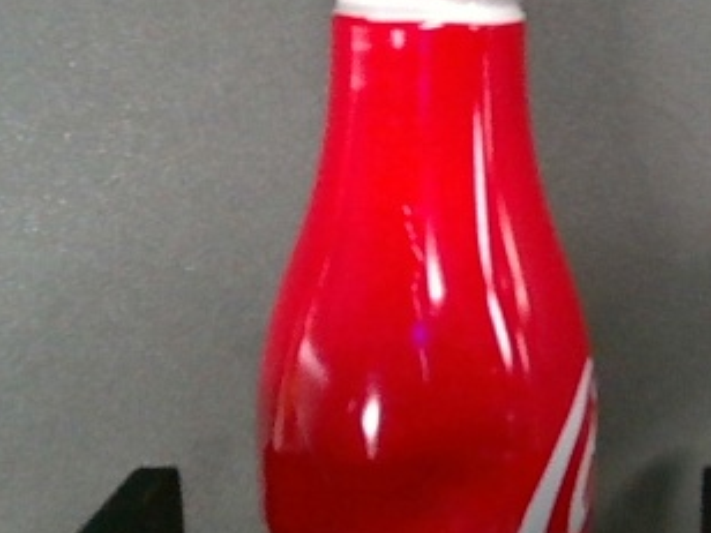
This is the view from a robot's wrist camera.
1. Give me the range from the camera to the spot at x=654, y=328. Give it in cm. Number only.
15.5
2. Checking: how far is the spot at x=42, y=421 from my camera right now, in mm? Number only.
179
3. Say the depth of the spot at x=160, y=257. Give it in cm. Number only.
16.6
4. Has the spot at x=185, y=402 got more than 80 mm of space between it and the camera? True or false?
True
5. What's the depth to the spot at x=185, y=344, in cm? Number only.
17.0
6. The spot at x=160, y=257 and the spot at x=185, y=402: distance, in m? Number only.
0.028
